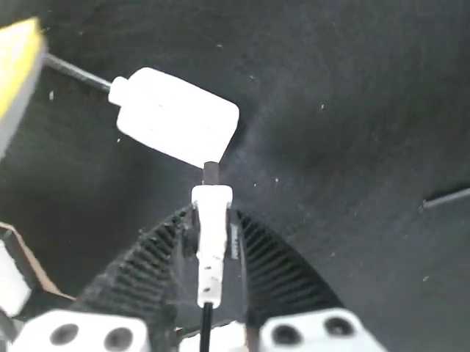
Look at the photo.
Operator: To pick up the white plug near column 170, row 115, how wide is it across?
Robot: 1.3 inches
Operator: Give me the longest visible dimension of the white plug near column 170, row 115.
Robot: 2.2 inches
